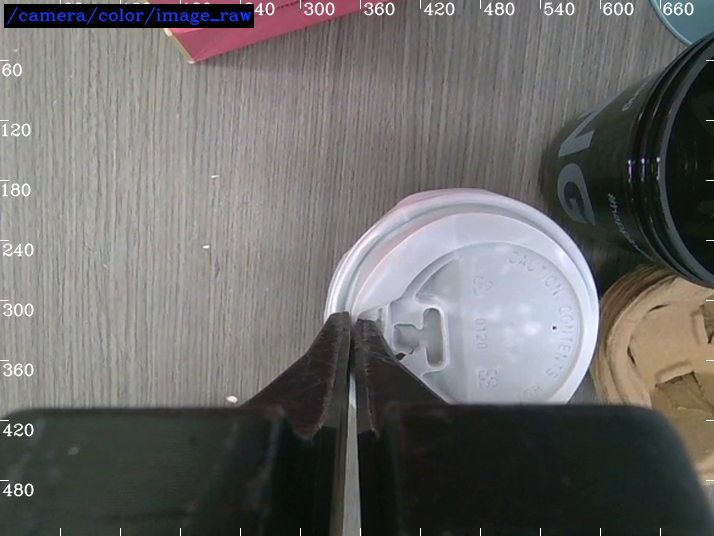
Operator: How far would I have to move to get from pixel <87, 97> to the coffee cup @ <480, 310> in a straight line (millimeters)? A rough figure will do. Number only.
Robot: 202
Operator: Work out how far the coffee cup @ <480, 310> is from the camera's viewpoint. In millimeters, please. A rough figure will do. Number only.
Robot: 155
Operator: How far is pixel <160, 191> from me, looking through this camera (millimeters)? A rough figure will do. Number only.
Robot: 231
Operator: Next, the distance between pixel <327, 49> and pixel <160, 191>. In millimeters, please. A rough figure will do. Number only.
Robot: 105
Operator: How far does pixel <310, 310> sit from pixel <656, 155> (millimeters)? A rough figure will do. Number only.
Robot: 164
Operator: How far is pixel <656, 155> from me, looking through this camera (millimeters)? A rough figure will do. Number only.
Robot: 143
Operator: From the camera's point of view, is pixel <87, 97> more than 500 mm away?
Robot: No
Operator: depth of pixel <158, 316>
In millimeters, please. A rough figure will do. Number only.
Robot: 240
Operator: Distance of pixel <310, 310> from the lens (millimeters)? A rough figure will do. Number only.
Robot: 247
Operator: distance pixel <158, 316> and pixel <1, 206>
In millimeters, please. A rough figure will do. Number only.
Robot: 88
